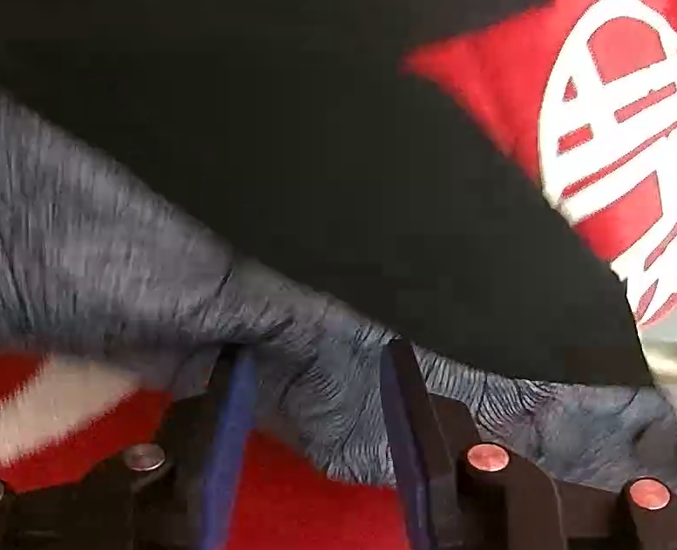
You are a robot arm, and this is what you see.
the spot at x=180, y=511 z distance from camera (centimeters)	7.4
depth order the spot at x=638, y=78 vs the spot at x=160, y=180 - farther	spot at x=638, y=78
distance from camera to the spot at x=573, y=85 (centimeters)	29.2
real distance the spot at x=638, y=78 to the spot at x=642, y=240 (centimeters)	11.9
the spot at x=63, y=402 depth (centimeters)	13.6
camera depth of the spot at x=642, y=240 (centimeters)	34.3
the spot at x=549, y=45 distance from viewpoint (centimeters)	28.0
